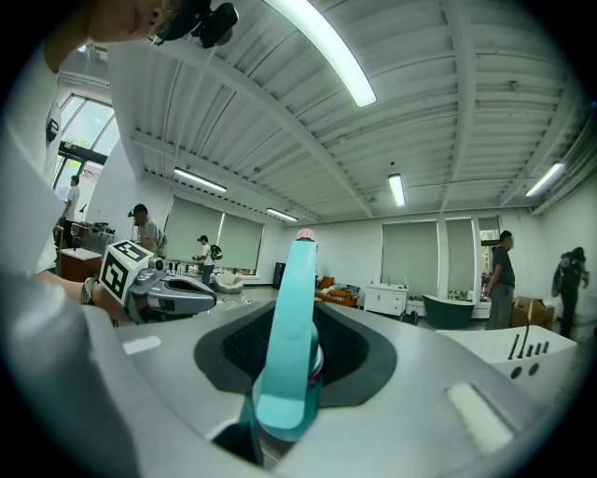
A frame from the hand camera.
Question: Is the surface at (256,299) in excess of 7 m from the lens?
[a] No [b] Yes
Answer: a

Question: Q: distance between the surface at (256,299) and the surface at (182,205)?
[a] 3.72 m [b] 1.70 m
Answer: a

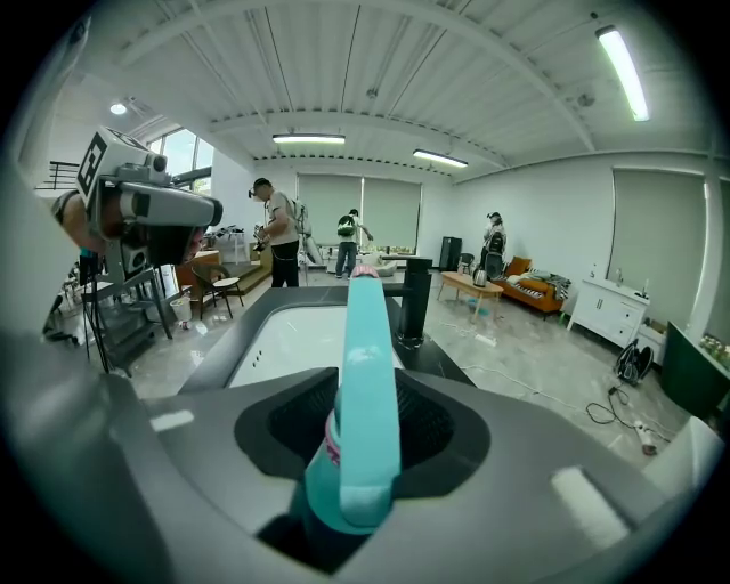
Question: Is the surface at (383,276) in excess of 1.8 m from the lens?
[a] Yes [b] No
Answer: a

Question: Q: distance between the surface at (244,204) and the surface at (510,276)?
[a] 6.20 m [b] 10.10 m [c] 16.45 m [d] 26.77 m
Answer: a

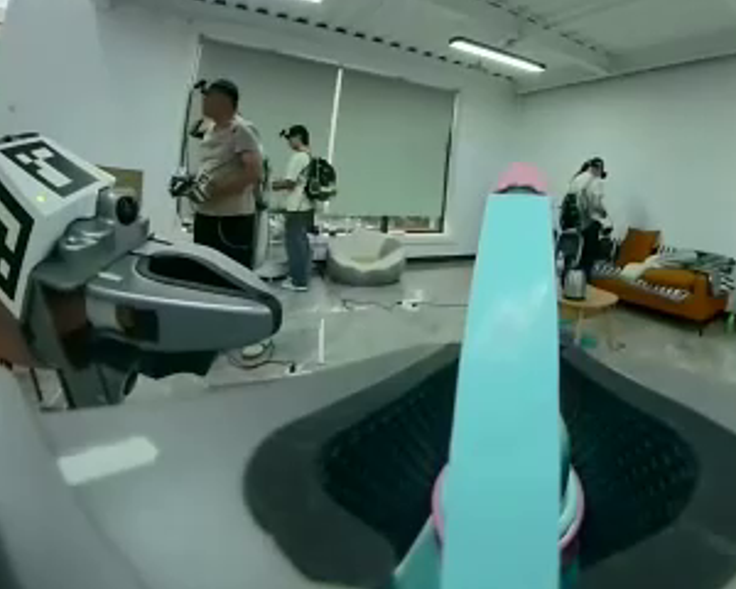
Question: Is the surface at (229,47) in excess of 2 m from the lens?
[a] Yes [b] No
Answer: a

Question: Q: distance between the surface at (229,47) and the surface at (327,82)?
[a] 1.30 m [b] 2.64 m [c] 0.31 m [d] 0.64 m
Answer: a

